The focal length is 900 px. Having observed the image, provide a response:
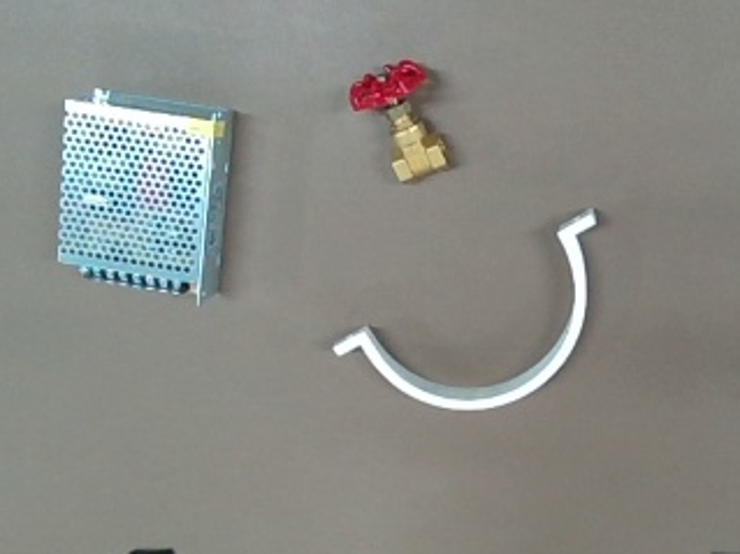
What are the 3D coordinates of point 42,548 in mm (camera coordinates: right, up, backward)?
(-247, -208, -732)

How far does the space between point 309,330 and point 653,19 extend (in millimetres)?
317

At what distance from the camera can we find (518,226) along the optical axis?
1.991 feet

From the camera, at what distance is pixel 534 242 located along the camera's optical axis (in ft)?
1.992

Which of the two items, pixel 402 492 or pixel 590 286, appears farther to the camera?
pixel 402 492

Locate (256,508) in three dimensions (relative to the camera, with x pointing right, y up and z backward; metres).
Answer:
(-0.082, -0.173, -0.691)

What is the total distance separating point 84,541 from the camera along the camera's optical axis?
0.724 metres

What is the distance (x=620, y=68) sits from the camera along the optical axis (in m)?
0.572

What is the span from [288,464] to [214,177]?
218 millimetres

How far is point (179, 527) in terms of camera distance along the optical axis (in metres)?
0.706

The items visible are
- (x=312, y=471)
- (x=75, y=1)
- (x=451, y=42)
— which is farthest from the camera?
(x=312, y=471)

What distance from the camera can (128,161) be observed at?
0.616m

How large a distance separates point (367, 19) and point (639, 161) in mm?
203

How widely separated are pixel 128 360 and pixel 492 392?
0.267 metres

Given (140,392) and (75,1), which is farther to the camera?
(140,392)

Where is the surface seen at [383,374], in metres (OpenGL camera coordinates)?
(0.011, -0.067, -0.625)

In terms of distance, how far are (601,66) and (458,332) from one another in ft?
0.679

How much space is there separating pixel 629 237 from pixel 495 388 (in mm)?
141

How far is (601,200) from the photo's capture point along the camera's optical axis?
1.942 ft

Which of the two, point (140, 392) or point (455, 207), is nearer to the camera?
point (455, 207)

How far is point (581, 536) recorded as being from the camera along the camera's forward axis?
647 millimetres

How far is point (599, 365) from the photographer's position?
617mm

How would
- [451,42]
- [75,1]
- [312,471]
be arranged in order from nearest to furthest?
[451,42] → [75,1] → [312,471]
